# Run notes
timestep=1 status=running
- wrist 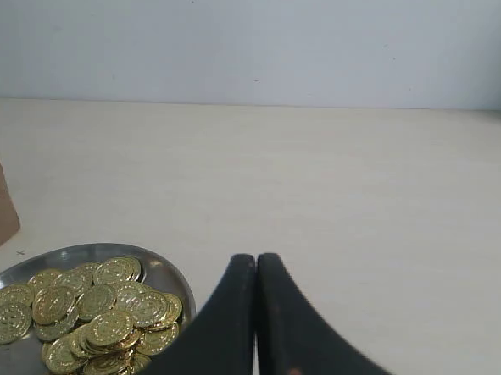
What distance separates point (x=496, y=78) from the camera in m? 0.640 m
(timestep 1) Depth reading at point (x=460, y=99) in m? 0.664 m
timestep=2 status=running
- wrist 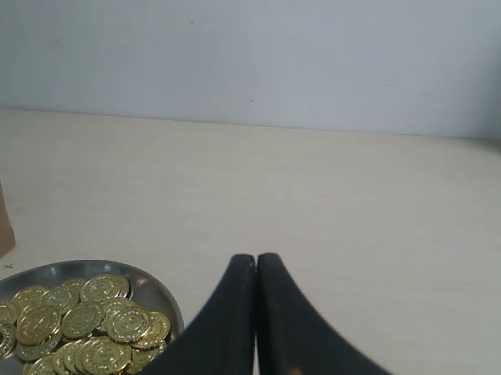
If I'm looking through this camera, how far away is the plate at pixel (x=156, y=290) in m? 0.364 m
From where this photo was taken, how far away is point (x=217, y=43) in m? 0.630 m
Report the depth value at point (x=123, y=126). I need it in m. 0.683 m
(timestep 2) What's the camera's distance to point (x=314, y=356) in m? 0.070 m
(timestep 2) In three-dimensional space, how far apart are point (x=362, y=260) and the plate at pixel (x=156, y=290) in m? 0.203 m
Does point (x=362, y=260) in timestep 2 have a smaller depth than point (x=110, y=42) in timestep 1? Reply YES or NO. YES
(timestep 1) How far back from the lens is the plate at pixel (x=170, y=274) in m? 0.362 m
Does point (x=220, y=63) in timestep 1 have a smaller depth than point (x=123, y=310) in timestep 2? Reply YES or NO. NO
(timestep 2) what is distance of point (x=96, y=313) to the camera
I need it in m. 0.345 m
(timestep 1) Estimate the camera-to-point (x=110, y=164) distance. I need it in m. 0.542 m
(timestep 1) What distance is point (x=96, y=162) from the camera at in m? 0.546 m
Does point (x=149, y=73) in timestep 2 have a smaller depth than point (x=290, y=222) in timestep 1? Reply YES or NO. NO
